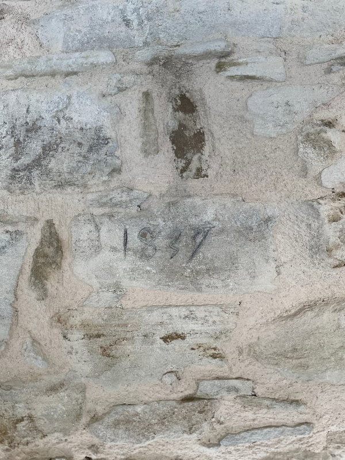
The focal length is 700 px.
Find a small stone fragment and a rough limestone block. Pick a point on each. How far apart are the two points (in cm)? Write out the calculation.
Small stone fragment: at (266, 434), depth ≈ 154.6 cm
Rough limestone block: at (178, 246), depth ≈ 158.8 cm
Gap across the image ≈ 45.7 cm
Depth gap = 158.8 - 154.6 = 4.2 cm
Distance = sqrt(gap across the image^2 + depth gap^2) = sqrt(45.7^2 + 4.2^2) = 45.9 cm
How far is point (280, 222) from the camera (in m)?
1.554
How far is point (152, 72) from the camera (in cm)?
161.7
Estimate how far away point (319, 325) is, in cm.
155.0
